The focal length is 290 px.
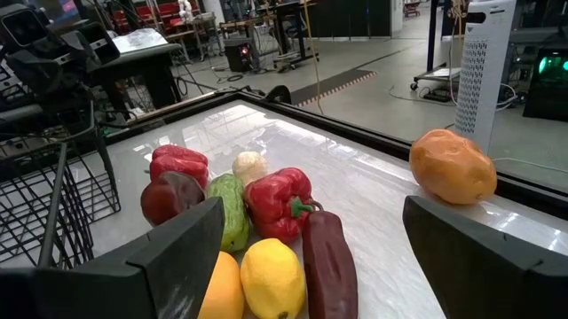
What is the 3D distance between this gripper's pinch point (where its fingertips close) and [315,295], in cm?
12.7

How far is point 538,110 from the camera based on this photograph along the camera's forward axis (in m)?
2.238

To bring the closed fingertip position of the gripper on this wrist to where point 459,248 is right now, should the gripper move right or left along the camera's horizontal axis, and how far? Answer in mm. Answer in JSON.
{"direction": "right", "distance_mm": 36}

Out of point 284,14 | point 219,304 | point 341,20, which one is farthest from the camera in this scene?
point 341,20

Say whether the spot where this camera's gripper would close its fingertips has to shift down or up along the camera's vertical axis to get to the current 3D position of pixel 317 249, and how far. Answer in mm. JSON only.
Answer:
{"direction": "down", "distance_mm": 52}

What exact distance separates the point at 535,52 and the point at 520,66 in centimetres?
14.5

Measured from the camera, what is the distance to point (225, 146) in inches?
21.26

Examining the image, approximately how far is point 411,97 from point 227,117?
9.137 ft

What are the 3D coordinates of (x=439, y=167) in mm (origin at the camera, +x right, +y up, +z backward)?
(158, -5, -294)

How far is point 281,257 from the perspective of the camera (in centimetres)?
22.4

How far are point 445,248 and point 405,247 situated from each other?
202 mm

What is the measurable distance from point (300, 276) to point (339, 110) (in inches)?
114.62

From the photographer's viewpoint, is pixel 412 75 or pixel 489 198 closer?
pixel 489 198

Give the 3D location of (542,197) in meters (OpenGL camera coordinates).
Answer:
(0.251, -0.035, -0.277)

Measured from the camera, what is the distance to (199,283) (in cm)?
8.4

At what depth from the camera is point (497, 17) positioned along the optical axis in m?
1.211

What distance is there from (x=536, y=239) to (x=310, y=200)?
20.3cm

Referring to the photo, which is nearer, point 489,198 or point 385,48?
point 489,198

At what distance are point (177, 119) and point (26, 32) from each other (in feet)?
1.123

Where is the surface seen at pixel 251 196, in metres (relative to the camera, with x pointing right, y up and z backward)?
(-0.037, -0.036, -0.298)

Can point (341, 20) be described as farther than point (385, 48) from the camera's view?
Yes

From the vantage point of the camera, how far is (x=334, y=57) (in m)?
5.150

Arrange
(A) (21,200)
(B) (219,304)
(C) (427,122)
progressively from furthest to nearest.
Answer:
1. (C) (427,122)
2. (A) (21,200)
3. (B) (219,304)

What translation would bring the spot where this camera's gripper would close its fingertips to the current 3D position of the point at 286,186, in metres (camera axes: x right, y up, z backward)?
(-0.011, -0.006, -0.179)

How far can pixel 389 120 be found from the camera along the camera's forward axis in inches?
103.13

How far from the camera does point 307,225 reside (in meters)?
0.254

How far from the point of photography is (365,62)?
14.978 feet
